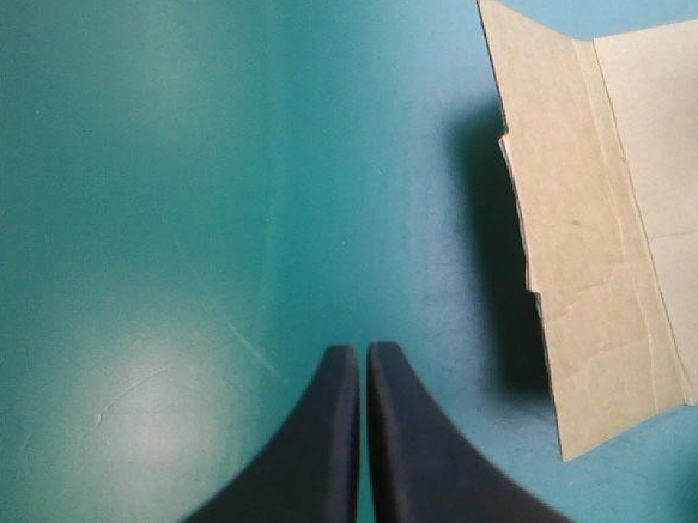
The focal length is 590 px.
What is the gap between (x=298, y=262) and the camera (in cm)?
29.3

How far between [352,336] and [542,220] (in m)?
0.109

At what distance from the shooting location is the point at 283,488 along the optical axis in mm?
71

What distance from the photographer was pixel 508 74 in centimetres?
22.2

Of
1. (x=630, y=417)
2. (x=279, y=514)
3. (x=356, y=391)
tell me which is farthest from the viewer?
(x=630, y=417)

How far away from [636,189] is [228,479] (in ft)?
0.774

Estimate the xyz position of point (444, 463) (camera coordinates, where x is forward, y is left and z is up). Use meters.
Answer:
(0.076, -0.012, -0.025)

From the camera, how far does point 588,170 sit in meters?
0.255

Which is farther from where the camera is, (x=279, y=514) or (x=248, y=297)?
(x=248, y=297)

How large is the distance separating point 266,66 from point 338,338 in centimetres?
14.6

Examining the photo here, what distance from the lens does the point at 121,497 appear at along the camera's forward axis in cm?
28.6

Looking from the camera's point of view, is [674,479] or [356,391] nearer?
[356,391]

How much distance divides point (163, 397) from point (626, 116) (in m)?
0.262

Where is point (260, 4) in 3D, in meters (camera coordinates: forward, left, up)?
(0.313, 0.047, 0.138)

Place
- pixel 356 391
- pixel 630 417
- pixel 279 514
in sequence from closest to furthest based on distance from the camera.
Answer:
1. pixel 279 514
2. pixel 356 391
3. pixel 630 417

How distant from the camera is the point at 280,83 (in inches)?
12.04

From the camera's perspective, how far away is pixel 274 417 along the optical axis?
0.285 m

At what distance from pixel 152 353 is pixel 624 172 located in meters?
0.244

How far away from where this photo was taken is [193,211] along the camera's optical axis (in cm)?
30.1

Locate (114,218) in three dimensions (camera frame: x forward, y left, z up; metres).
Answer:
(0.304, 0.119, 0.022)

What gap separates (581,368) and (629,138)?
0.421 feet

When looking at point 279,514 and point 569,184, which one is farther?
point 569,184

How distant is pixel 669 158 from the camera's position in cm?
28.3
